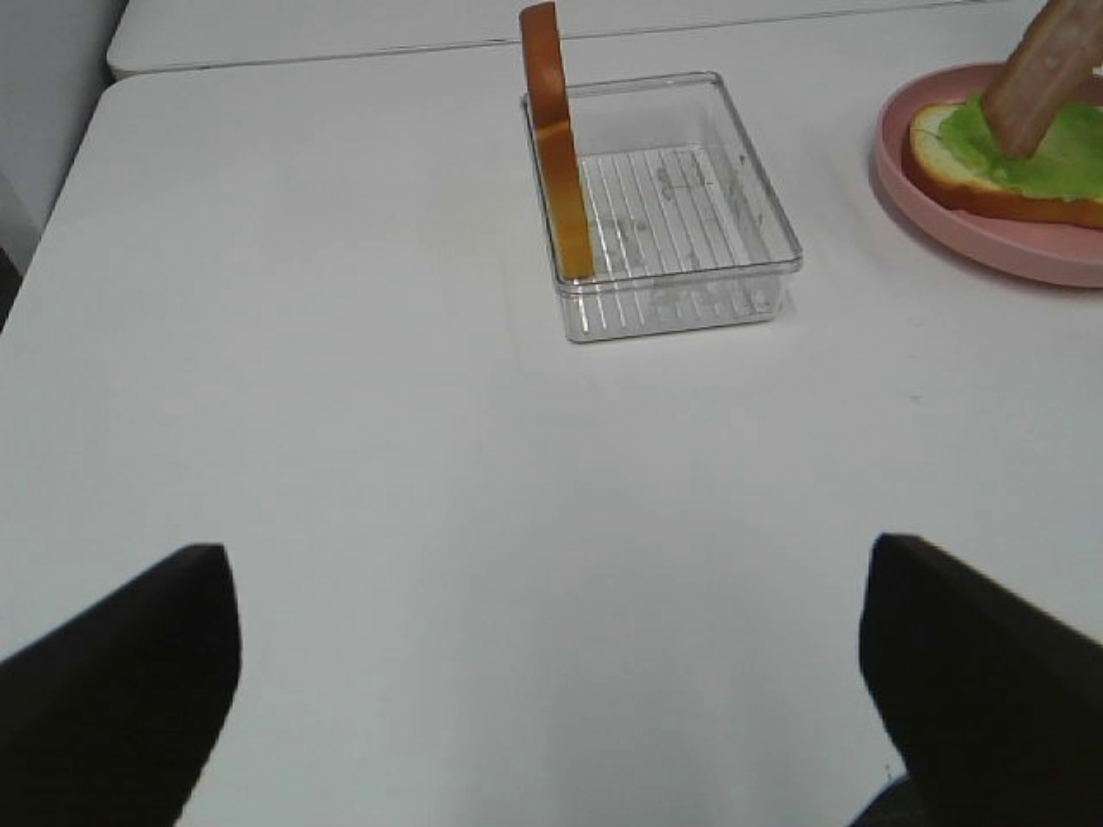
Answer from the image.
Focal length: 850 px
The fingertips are 9.7 inches off the table.
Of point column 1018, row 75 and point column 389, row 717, point column 1018, row 75 is higher.
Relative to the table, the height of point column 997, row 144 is 1.5 inches.
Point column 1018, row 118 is 2.2 inches above the table.
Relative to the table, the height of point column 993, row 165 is 1.1 inches.
